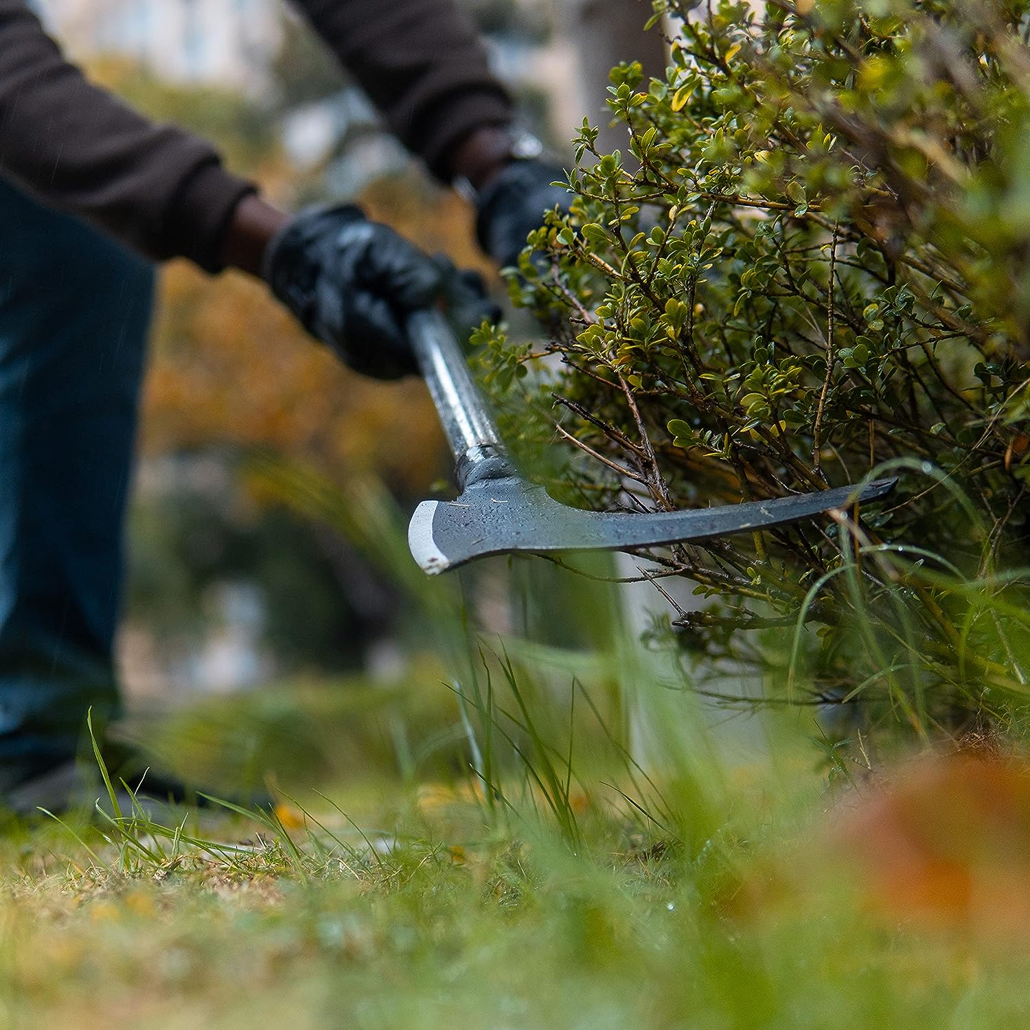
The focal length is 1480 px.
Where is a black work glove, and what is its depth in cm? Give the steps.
Pixel: (362, 286)
Edges: (269, 247), (477, 321)
Size in the image = √((477 − 269)² + (321 − 247)²) = 221 px
Real size ≈ 14.4 cm
Distance = focal length × real size / size in the image = 1480 × 14.4 / 221 = 96.4 cm
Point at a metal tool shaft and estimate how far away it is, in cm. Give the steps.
Pixel: (457, 399)
Edges: (420, 311), (490, 478)
Size in the image = √((490 − 420)² + (478 − 311)²) = 181 px
Real size ≈ 9.5 cm
Distance = focal length × real size / size in the image = 1480 × 9.5 / 181 = 77.7 cm
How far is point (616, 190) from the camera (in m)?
0.670
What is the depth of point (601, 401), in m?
0.747
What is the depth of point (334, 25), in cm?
112.3
